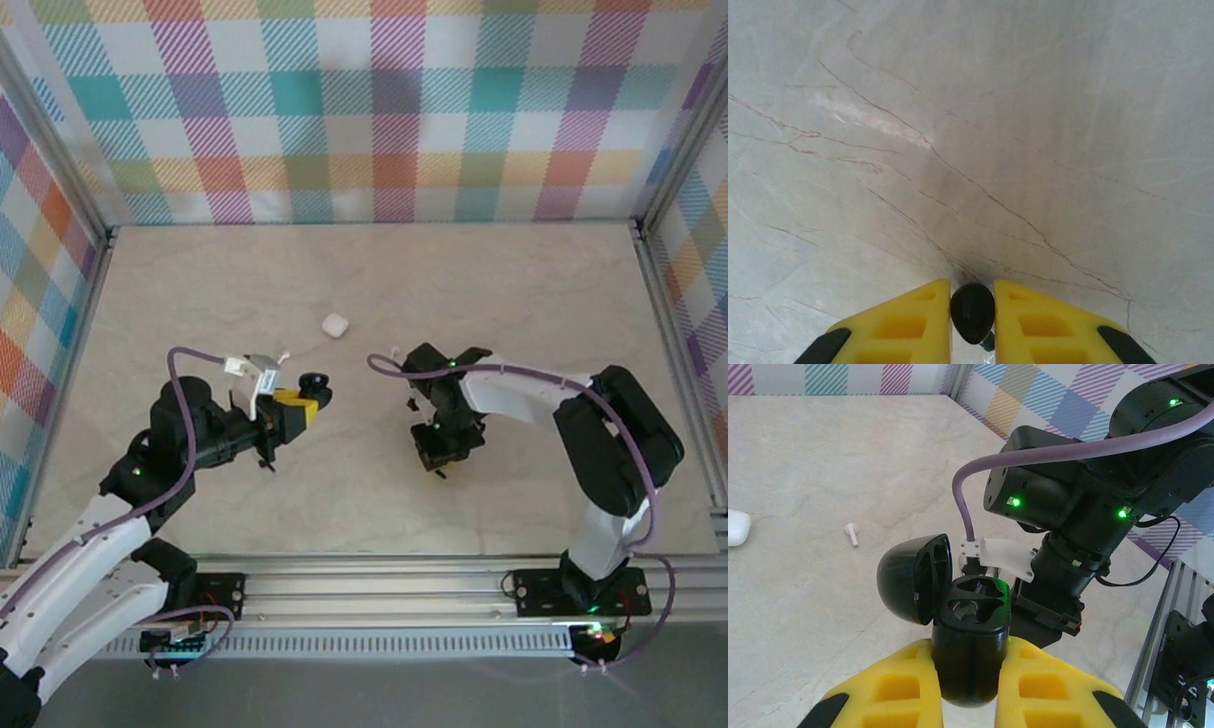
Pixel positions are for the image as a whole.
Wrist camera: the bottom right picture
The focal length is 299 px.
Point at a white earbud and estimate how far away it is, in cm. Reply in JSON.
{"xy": [851, 533], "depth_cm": 36.0}
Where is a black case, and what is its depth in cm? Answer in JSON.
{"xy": [972, 615], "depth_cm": 8.2}
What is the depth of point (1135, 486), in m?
0.204
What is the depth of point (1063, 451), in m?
0.152
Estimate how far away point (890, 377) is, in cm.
68.6
